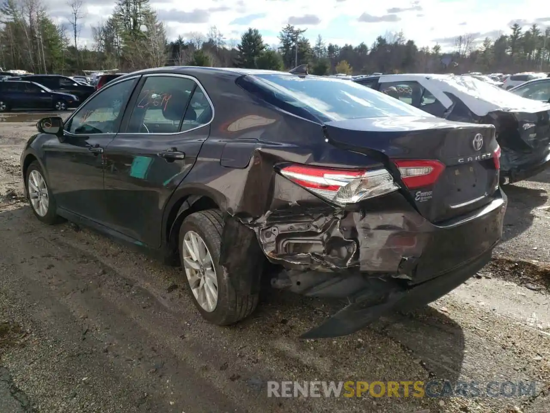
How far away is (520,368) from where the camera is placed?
2500 mm

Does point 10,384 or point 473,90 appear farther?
point 473,90

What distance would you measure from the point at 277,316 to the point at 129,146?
176 centimetres

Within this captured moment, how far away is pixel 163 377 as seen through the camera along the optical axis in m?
2.49

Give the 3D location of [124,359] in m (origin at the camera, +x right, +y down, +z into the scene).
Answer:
(-0.92, 0.93, 2.65)

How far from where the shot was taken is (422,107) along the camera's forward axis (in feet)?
20.9

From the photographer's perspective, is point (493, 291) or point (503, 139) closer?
point (493, 291)

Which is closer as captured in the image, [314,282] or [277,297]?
[314,282]

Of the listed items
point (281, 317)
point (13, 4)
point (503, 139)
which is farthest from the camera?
point (13, 4)

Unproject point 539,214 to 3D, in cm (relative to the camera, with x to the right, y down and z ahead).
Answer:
(318, 10, 523)

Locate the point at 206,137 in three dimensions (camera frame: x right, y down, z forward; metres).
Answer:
(-0.45, -0.45, 2.86)

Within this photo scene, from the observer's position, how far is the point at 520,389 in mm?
2344

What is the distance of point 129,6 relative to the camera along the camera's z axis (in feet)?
184

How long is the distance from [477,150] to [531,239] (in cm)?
240

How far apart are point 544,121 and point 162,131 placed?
5085 mm

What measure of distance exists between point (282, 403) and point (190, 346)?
2.56ft

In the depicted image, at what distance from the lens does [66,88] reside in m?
24.0

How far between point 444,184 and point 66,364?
7.98 feet

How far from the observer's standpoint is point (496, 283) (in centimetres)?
358

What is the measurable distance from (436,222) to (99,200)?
293 centimetres

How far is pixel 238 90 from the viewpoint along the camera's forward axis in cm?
285

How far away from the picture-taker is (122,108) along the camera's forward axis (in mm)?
3768

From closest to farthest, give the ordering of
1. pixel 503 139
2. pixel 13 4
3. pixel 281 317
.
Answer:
pixel 281 317, pixel 503 139, pixel 13 4
